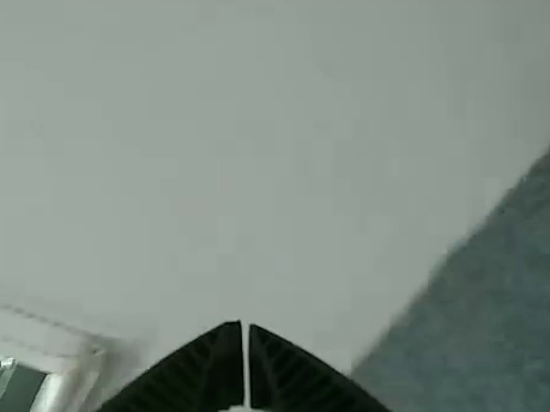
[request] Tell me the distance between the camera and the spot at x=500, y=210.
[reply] 493 mm.
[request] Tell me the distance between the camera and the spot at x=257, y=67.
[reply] 449 mm.
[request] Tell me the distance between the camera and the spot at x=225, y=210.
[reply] 501 mm.
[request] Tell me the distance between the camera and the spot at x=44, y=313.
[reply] 542 mm.
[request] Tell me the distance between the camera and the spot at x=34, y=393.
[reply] 566 mm.
